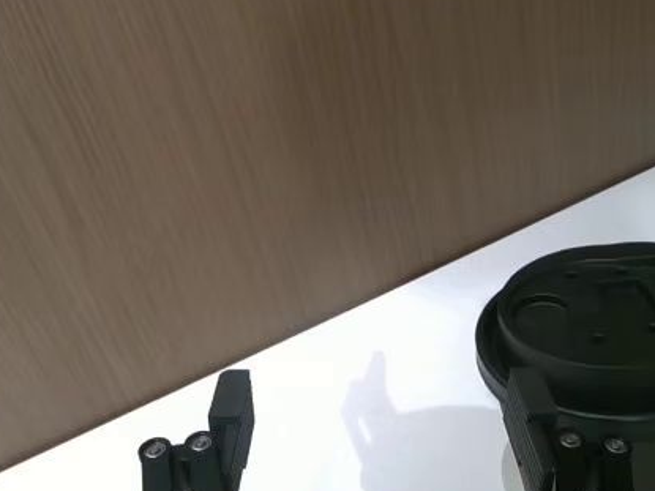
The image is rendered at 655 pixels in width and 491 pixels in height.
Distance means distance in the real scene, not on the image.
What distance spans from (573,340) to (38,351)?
290mm

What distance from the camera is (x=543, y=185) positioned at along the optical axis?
465 millimetres

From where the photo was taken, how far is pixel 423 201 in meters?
0.42

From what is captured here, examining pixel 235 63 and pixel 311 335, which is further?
pixel 311 335

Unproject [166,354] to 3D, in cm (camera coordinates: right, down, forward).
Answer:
(-9.9, 6.7, 38.5)

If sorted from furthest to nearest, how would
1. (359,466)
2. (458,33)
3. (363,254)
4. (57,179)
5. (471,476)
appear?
(363,254) > (458,33) > (57,179) > (359,466) > (471,476)

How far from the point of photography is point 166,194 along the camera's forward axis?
1.153ft

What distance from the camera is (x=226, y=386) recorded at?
171 millimetres

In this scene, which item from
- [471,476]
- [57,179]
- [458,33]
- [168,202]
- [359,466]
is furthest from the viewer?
[458,33]

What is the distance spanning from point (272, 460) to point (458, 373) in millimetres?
111

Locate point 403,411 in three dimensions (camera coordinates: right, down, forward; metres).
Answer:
(0.041, 0.089, 0.328)

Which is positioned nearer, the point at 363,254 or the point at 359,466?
the point at 359,466

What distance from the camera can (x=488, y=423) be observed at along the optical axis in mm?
306

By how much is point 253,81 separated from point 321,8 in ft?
0.18

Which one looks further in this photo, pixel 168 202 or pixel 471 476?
pixel 168 202

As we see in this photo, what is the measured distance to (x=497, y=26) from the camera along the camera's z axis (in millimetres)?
399

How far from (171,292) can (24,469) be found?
0.13 m

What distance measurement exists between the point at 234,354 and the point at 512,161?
237 mm

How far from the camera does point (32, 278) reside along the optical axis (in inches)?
13.28

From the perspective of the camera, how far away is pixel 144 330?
37.4 cm

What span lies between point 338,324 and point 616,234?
202 mm

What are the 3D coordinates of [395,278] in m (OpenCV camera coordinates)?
(0.048, 0.024, 0.439)

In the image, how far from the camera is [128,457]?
0.35 metres
